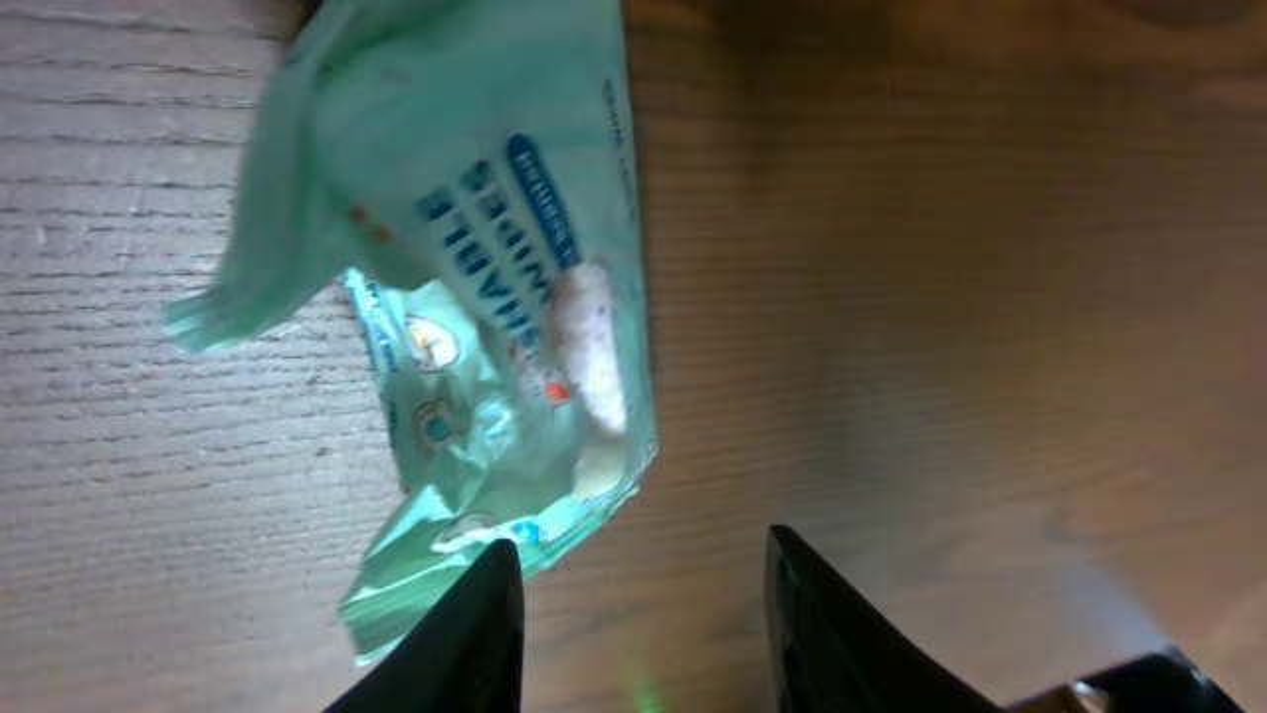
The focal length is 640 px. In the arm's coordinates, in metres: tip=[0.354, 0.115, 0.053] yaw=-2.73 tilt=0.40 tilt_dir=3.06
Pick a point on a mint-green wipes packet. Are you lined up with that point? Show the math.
Mint-green wipes packet: pixel (442, 179)
Spot straight below the gripper: (590, 504)
Gap right in the picture: about -0.014 m
Gap up in the picture: about 0.055 m
Picture right, in the arm's axes = (cos(yaw), sin(yaw)) = (cos(-2.73), sin(-2.73)) = (-0.916, -0.400)
Picture up, in the arm's axes = (-sin(yaw), cos(yaw)) = (0.400, -0.916)
Move = gap right * picture right + gap up * picture up = -0.014 * (-0.916, -0.400) + 0.055 * (0.400, -0.916) = (0.035, -0.045) m
Target = tip + move = (0.354, 0.115) + (0.035, -0.045) = (0.389, 0.070) m
Distance to move = sqrt(0.035^2 + (-0.045)^2) = 0.057 m
Lined up (within 0.02 m)? 0.057 >= 0.02, so no
